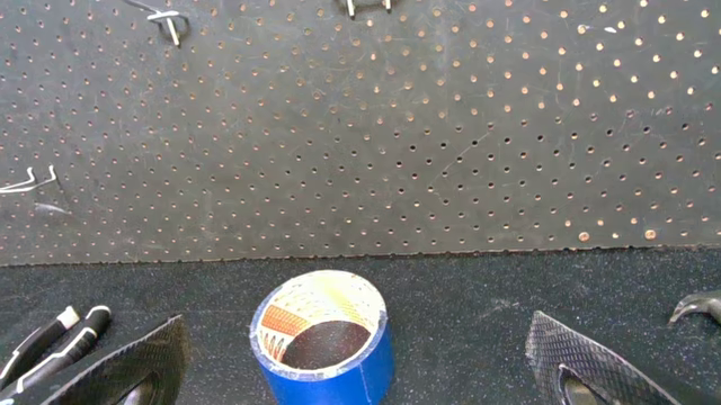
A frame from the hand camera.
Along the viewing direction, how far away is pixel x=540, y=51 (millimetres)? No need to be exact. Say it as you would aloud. Two hundred sixty-six millimetres
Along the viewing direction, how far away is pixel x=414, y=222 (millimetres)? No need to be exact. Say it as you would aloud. Three hundred thirty-eight millimetres
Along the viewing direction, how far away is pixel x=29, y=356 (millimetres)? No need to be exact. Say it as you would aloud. Three hundred three millimetres
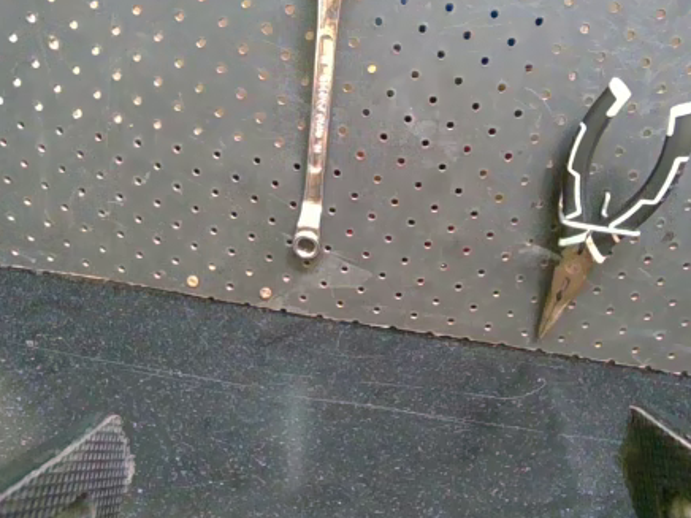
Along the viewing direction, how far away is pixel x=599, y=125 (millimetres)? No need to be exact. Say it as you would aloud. Two hundred seventy-three millimetres
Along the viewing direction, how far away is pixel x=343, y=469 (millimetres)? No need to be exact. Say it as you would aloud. Two hundred sixty-five millimetres
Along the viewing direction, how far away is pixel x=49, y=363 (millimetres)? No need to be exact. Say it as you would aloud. Three hundred six millimetres
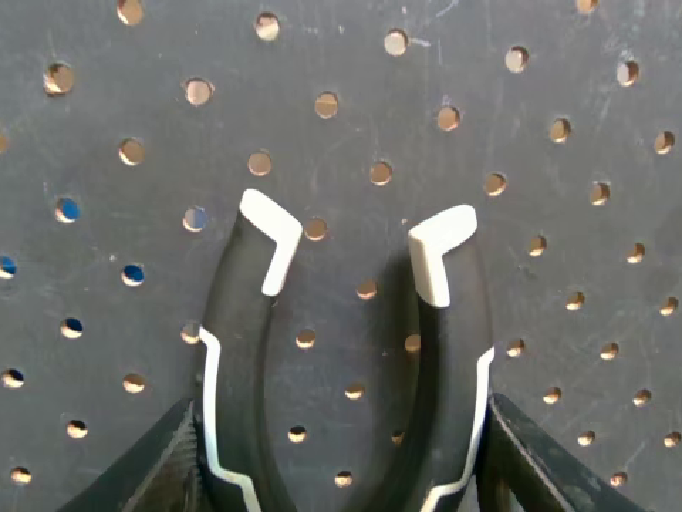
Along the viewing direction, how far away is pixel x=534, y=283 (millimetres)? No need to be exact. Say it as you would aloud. One hundred eleven millimetres
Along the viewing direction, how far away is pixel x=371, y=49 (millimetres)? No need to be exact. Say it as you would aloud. Ninety-three millimetres
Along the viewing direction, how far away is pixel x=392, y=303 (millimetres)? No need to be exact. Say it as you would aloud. One hundred eight millimetres
